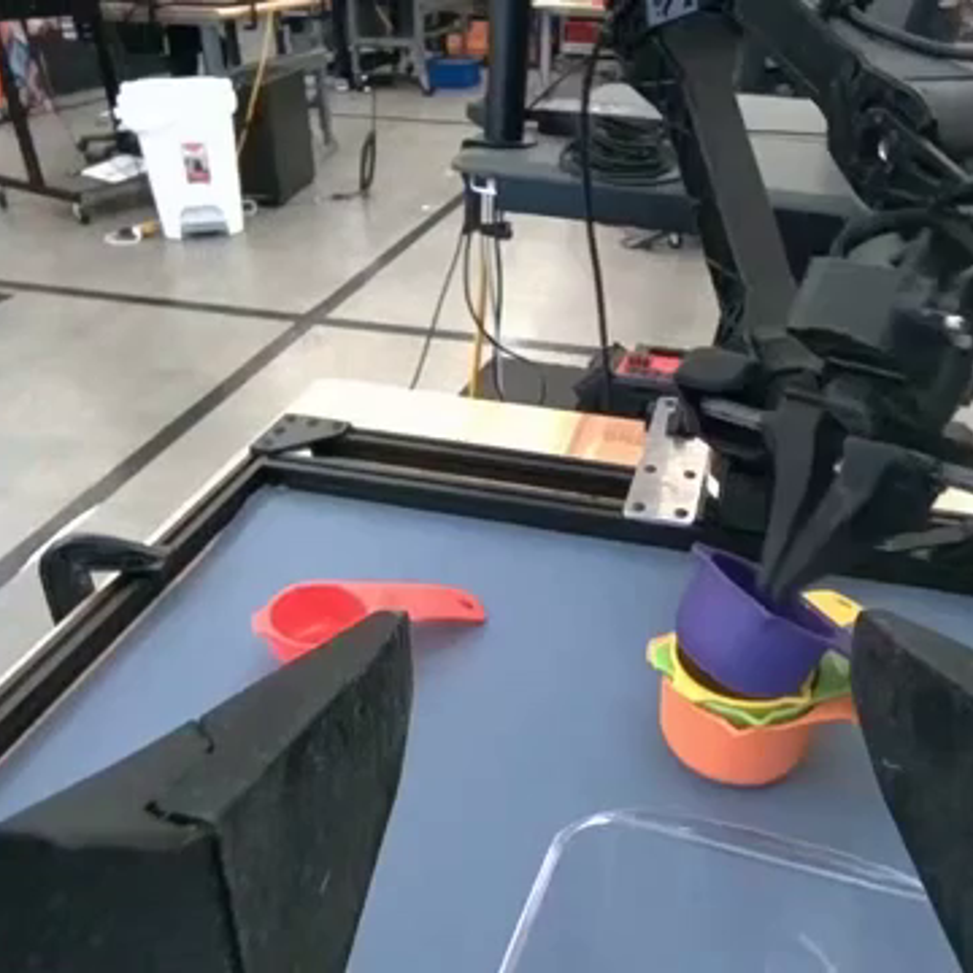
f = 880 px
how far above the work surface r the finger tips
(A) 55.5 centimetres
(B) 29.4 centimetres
(B) 29.4 centimetres
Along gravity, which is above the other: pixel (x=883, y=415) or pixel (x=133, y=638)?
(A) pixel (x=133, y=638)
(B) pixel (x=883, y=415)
(B) pixel (x=883, y=415)
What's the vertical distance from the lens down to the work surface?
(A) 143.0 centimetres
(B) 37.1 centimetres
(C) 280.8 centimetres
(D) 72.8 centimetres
(B) 37.1 centimetres
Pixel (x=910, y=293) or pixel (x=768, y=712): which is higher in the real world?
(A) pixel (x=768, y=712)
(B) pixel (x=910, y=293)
(B) pixel (x=910, y=293)
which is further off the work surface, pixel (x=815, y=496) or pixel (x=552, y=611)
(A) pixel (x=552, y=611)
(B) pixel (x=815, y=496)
(B) pixel (x=815, y=496)
